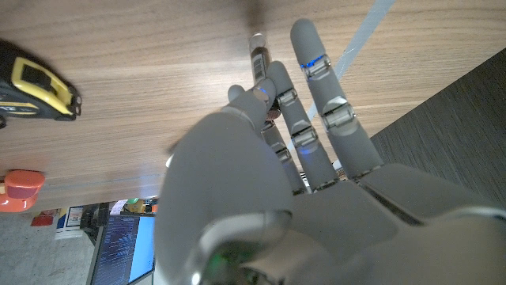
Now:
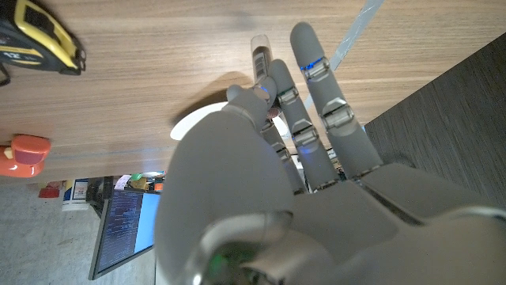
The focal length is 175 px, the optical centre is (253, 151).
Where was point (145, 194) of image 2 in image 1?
[141, 217]
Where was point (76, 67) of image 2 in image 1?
[71, 113]
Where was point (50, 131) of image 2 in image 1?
[44, 165]
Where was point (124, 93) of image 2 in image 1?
[119, 128]
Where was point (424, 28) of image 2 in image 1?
[406, 62]
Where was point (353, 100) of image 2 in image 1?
hidden
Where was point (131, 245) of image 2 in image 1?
[126, 273]
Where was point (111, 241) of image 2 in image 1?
[105, 271]
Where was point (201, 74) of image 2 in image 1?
[195, 109]
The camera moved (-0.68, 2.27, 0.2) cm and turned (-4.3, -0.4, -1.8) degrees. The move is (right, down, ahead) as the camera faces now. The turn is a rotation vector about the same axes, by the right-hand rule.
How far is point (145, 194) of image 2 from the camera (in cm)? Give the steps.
Same point in image 1: (141, 217)
Lens distortion: small
Corrected for the turn = (141, 217) rotated by (4.3, 0.4, 1.8) degrees = (144, 199)
Parallax in y = 199 − 194 = 5 px, too small to triangulate
Depth by eye ≈ 115.3 cm
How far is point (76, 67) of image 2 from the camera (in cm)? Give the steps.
Same point in image 1: (71, 113)
Lens distortion: small, but non-square pixels can throw off triangulation
Depth by eye ≈ 17.7 cm
